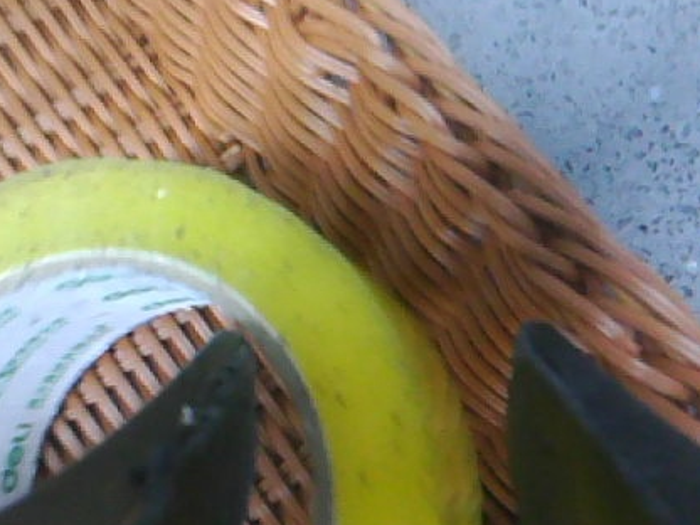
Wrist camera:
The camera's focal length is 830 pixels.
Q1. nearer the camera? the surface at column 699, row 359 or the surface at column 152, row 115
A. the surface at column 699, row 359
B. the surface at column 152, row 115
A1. A.

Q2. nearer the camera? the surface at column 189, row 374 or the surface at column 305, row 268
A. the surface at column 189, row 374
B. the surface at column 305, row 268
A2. A.

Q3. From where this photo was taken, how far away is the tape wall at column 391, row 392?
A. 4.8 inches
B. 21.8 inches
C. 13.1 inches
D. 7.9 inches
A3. A.

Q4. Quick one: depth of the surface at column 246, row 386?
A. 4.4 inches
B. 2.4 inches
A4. A.

